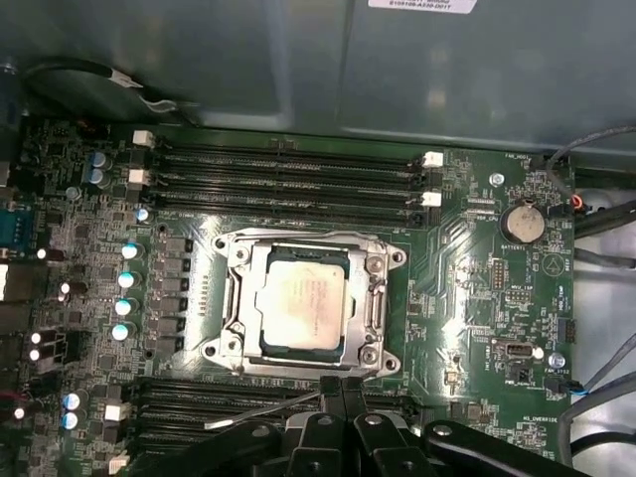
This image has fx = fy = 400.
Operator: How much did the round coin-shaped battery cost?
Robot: The photo can't show that.
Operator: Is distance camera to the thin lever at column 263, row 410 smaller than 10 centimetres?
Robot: No.
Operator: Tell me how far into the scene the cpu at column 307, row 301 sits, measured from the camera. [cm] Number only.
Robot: 19.9
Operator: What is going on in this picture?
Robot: A dark gripper reaches in over a green computer motherboard with a processor seated in its metal socket frame, inside a metal case.
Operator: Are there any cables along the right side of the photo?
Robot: Yes, several.
